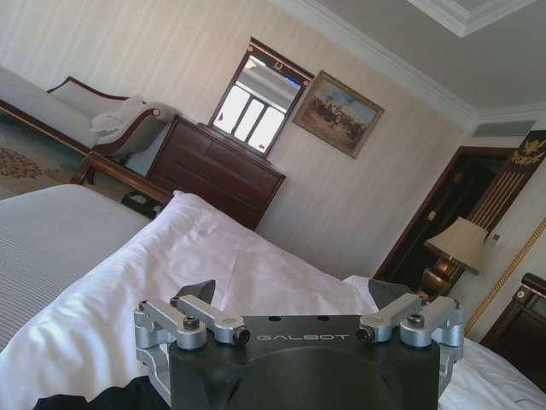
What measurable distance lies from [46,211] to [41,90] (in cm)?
259.5

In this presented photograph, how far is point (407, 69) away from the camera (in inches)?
135.78

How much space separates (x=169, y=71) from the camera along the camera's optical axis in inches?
132.34

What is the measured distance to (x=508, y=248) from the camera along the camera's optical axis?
2.422m

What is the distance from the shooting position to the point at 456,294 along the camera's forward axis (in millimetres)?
2664

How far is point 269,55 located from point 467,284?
2.708 metres

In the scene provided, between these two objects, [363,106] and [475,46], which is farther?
[363,106]

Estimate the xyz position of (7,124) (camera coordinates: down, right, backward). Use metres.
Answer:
(-0.762, -2.383, -2.962)

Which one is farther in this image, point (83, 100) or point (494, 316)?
point (83, 100)

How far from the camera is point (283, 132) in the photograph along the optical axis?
354.3cm

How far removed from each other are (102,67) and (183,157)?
1.307 metres

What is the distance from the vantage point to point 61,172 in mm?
2655

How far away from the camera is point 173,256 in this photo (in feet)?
3.421

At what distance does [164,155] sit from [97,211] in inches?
68.56

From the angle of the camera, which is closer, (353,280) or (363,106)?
(353,280)

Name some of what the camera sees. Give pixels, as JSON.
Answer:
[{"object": "black shirt", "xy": [78, 400]}]

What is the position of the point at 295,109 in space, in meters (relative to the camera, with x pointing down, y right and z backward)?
(-1.040, 0.213, -3.491)

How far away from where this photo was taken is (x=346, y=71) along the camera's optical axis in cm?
344.7
